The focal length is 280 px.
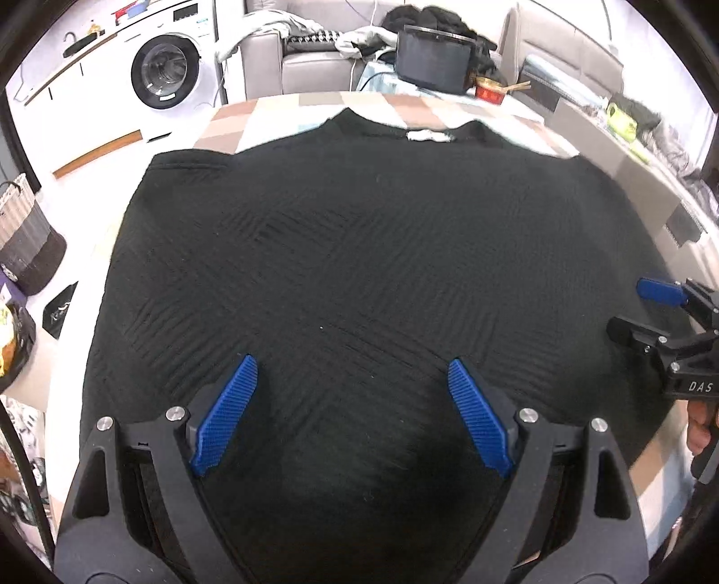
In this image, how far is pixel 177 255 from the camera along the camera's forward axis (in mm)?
164

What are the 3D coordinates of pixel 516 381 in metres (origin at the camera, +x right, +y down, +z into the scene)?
(0.090, 0.053, 0.124)

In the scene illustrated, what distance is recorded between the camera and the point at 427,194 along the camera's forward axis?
216 mm

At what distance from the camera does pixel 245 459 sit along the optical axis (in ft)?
0.327

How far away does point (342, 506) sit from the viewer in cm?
9.0

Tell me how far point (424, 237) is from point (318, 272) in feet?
0.258

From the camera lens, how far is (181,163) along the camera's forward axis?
0.708ft

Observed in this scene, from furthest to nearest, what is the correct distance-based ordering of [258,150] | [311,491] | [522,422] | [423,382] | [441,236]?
1. [258,150]
2. [441,236]
3. [423,382]
4. [311,491]
5. [522,422]

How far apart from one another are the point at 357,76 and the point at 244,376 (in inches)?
62.08

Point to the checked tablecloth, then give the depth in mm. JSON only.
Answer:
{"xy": [279, 112], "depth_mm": 348}

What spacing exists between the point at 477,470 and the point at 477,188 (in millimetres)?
227

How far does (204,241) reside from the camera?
0.568 ft

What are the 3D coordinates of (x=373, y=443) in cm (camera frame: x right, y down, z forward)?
(1.0, 7.1, 10.8)

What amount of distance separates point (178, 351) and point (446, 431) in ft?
0.466

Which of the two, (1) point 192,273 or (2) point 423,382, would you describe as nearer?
(2) point 423,382

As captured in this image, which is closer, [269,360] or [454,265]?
[269,360]

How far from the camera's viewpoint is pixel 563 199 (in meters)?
0.222

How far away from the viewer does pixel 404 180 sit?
0.739 ft
